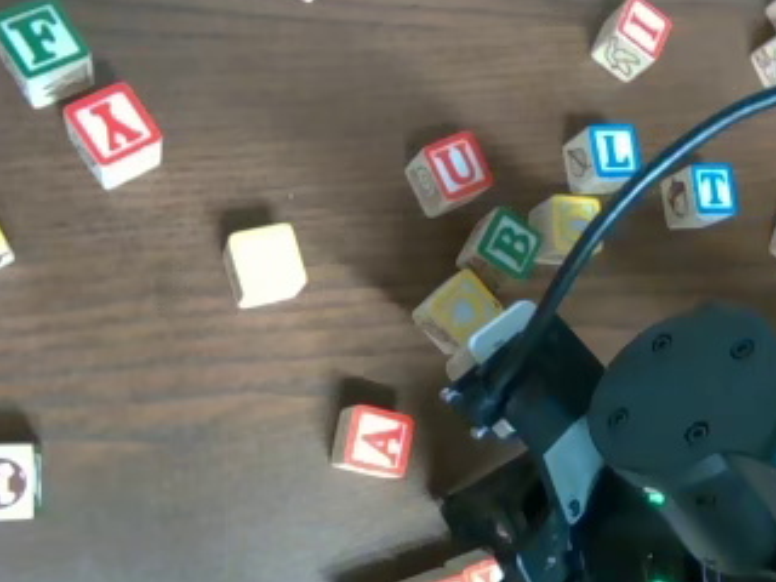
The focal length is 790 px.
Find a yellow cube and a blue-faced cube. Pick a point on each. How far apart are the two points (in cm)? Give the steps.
Yellow cube: at (457, 309), depth: about 39.8 cm
Blue-faced cube: at (699, 197), depth: about 45.9 cm
Offset in the image plane: about 15.8 cm
Depth offset = 45.9 - 39.8 = 6.1 cm
Straight-line distance = sqrt(offset in the image plane^2 + depth offset^2) = sqrt(15.8^2 + 6.1^2) = 16.9 cm
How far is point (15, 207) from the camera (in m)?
0.353
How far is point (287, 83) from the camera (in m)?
0.404
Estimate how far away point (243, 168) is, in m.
0.393
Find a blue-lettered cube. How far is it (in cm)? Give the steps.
Pixel: (602, 161)
Edges: (565, 164), (639, 153)
Apparent span = sqrt((639 - 565)^2 + (164 - 153)^2) = 75 px
Actual span: about 4.2 cm
Distance from the camera = focal length * actual span / apparent span = 790 * 4.2 / 75 = 44.2 cm
